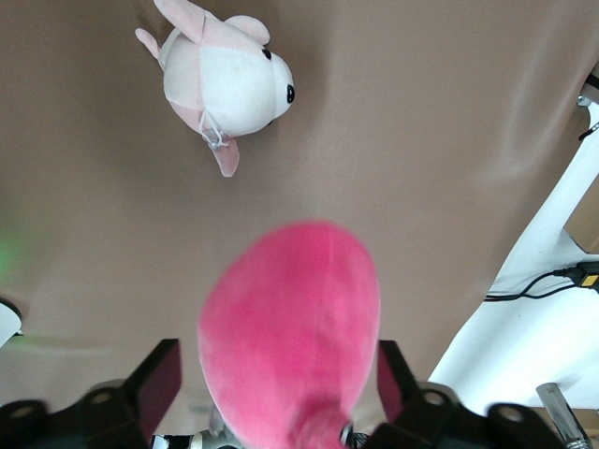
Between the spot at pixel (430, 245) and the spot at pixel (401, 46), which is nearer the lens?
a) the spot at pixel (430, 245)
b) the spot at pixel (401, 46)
b) the spot at pixel (401, 46)
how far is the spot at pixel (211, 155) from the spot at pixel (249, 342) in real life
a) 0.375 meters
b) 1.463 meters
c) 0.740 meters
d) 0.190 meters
a) 0.375 meters
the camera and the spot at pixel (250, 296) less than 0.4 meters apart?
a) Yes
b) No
a) Yes
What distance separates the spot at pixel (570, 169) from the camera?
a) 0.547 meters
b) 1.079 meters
a) 0.547 meters
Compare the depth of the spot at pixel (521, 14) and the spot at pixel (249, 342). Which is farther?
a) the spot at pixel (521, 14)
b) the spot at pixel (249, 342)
a) the spot at pixel (521, 14)
